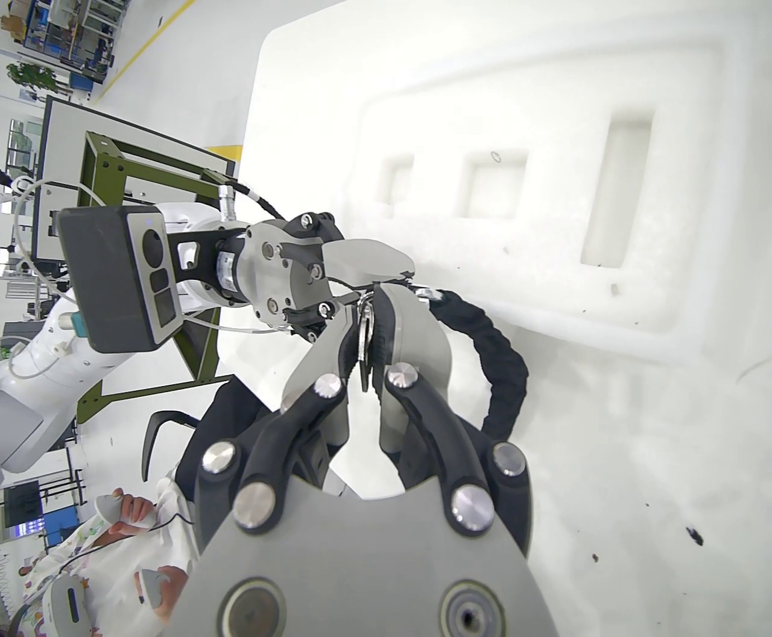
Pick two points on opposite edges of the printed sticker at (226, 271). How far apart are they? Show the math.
True size: about 2.9 cm
Opposite edges: (224, 251), (228, 290)
Size in pixels = sqrt((228 - 224)^2 + (290 - 251)^2) = 39 px
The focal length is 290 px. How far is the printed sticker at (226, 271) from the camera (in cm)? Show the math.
Distance from the camera = focal length * true size / size in pixels = 290 * 2.9 / 39 = 21.6 cm
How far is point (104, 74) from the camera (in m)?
3.78
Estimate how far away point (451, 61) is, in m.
0.24
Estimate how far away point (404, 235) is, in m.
0.27
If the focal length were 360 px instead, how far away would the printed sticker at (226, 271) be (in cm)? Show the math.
Distance from the camera = focal length * true size / size in pixels = 360 * 2.9 / 39 = 26.8 cm
